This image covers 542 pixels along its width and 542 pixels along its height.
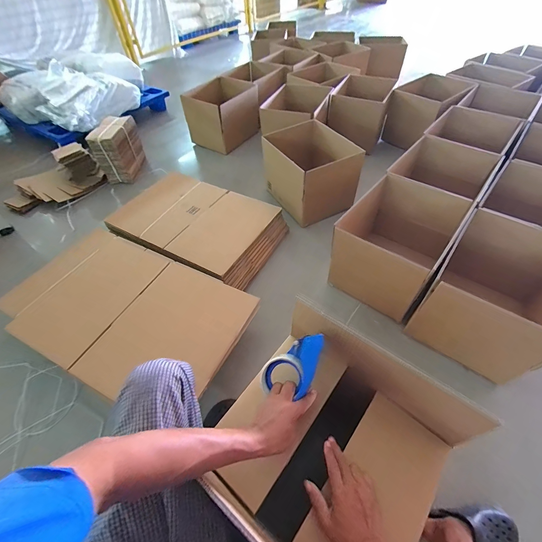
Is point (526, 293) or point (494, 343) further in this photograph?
point (526, 293)

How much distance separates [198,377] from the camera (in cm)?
78.4

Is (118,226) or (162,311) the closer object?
(162,311)

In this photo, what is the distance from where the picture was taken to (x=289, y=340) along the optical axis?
671 millimetres

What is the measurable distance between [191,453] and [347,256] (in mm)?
810

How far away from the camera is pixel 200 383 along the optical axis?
76.9cm

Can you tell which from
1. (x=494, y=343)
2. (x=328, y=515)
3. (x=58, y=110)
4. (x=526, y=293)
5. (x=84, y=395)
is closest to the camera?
(x=328, y=515)

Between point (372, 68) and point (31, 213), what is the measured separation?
237.4 centimetres

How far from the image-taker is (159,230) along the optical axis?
1.191 meters

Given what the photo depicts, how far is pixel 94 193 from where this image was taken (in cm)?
148.4

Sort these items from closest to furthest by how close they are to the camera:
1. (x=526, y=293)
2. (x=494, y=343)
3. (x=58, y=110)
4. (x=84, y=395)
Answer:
(x=494, y=343), (x=84, y=395), (x=526, y=293), (x=58, y=110)

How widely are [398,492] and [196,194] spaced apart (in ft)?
4.111

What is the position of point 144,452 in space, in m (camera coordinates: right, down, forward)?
(-0.144, 0.208, 0.319)

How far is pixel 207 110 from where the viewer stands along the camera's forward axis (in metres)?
1.585

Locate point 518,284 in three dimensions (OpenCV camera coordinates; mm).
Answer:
(931, 53, 1047)

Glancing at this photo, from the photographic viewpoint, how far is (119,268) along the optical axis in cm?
108.5

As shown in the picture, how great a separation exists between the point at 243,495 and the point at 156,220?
1.070 m

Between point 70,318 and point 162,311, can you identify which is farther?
point 70,318

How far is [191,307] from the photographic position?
0.955 meters

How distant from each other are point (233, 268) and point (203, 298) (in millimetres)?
177

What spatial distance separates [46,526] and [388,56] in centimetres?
272.0

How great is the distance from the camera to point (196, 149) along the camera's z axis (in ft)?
5.807

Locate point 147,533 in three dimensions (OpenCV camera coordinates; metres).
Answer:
(-0.171, 0.363, 0.384)
